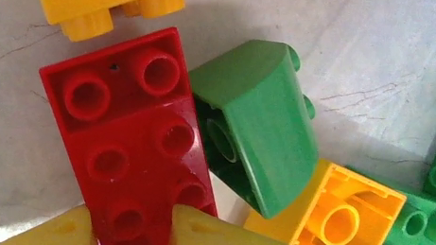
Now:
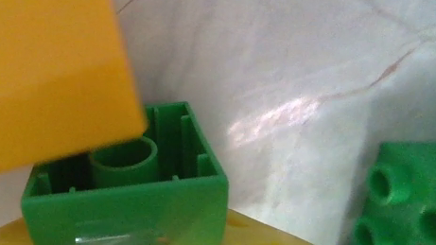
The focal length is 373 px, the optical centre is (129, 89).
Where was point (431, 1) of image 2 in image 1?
out of view
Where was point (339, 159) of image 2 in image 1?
out of view
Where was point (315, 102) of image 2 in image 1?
out of view
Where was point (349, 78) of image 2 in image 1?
out of view
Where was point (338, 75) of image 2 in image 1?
out of view
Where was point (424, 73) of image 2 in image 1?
out of view
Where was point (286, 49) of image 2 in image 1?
out of view
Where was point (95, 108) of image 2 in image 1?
out of view
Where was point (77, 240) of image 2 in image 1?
moved
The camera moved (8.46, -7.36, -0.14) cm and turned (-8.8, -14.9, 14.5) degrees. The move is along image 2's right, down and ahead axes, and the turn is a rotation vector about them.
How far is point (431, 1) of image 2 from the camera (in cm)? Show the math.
In image 1: out of view, so can't triangulate
Depth ~ 8.5 cm
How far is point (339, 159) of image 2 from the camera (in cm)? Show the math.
In image 1: out of view, so can't triangulate
Depth ~ 9.7 cm
